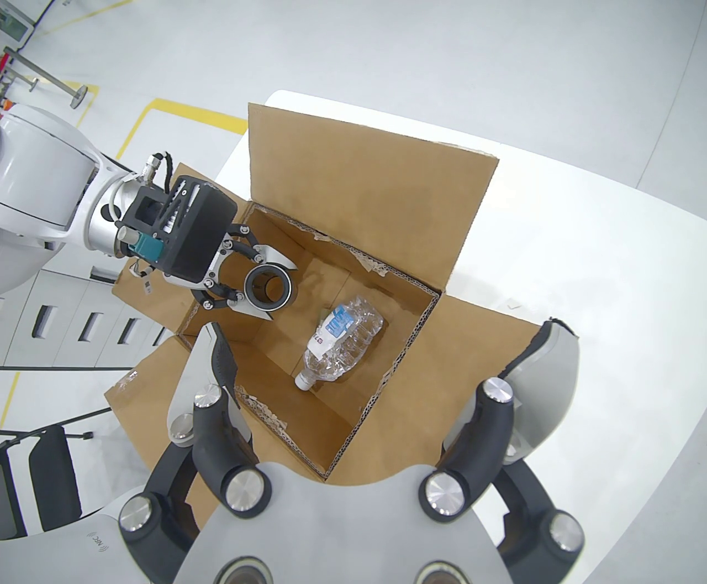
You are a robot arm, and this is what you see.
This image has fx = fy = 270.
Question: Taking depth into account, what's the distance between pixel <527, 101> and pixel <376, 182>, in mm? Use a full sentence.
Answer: Pixel <527, 101> and pixel <376, 182> are 1282 mm apart.

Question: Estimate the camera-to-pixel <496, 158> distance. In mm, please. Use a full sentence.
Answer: The depth of pixel <496, 158> is 191 mm.

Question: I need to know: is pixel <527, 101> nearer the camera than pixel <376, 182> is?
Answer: Nope.

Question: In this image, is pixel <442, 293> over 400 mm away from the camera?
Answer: Nope.

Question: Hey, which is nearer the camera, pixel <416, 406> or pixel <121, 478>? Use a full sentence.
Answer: Of pixel <121, 478> and pixel <416, 406>, the one nearer the lens is pixel <416, 406>.

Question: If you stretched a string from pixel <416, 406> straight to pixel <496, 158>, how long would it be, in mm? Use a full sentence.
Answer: Measured point to point, pixel <416, 406> and pixel <496, 158> are 210 mm apart.

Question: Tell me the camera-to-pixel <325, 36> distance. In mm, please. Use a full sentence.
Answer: Along the camera's viewing axis, pixel <325, 36> is 1519 mm out.

